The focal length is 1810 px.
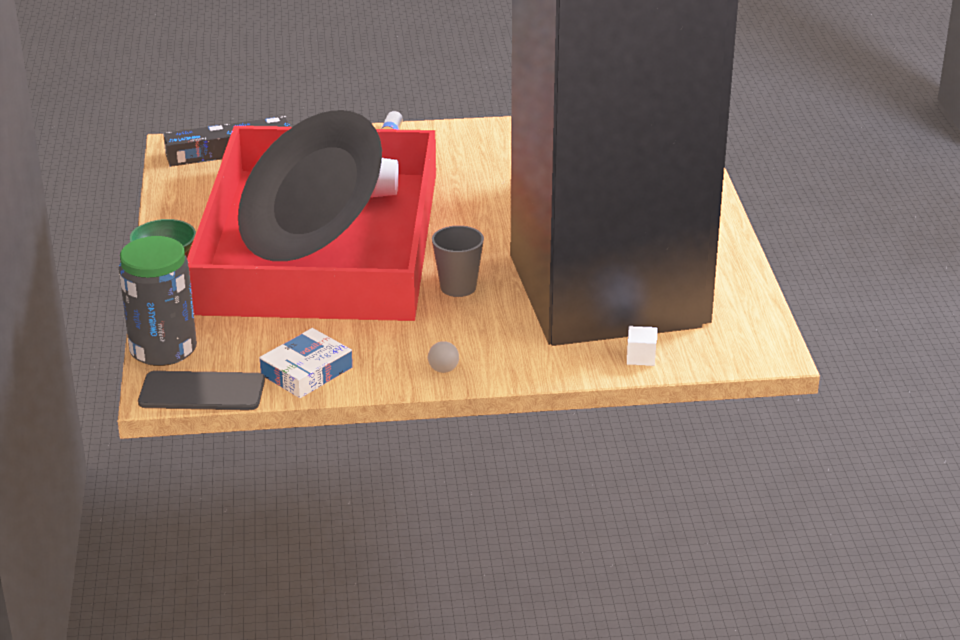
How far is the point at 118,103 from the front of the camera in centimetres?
437.6

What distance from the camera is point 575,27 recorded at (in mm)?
2091

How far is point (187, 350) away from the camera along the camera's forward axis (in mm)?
2299

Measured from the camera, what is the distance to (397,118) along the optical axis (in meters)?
2.819

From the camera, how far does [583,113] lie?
215.5 cm

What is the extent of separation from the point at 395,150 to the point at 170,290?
1.844ft

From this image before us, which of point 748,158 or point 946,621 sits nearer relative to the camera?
point 946,621

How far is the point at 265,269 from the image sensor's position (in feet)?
7.708

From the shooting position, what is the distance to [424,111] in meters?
4.336

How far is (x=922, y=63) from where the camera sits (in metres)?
4.552

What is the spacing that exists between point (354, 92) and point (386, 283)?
7.022 ft

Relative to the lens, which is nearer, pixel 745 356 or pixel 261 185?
pixel 745 356

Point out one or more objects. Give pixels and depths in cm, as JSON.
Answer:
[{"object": "box", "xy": [306, 362], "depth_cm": 225.2}, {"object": "jar", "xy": [157, 300], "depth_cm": 223.6}]

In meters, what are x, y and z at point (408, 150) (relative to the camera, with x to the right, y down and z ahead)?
(-0.106, -0.252, 2.686)

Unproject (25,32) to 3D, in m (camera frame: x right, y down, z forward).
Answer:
(-1.187, -0.751, 4.721)

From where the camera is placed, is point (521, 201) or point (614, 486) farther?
point (614, 486)

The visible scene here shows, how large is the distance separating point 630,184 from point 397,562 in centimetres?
99.3

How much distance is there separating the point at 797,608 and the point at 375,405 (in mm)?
974
